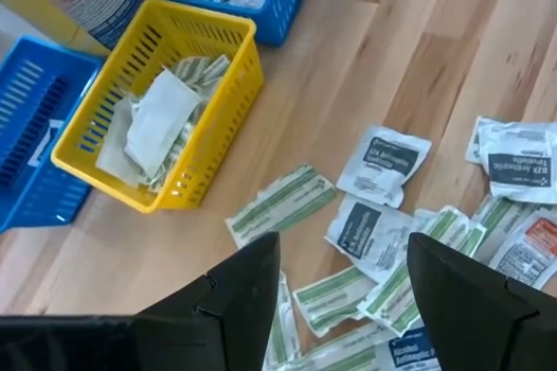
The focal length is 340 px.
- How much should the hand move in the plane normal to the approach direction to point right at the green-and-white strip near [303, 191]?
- 1.8 centimeters to the left and 3.0 centimeters down
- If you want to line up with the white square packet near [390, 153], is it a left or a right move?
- right
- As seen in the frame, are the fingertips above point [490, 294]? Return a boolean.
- true
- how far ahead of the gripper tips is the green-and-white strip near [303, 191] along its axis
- 14.4 centimeters
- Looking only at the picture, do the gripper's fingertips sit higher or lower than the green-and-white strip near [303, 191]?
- lower
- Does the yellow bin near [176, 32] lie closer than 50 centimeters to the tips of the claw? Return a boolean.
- true
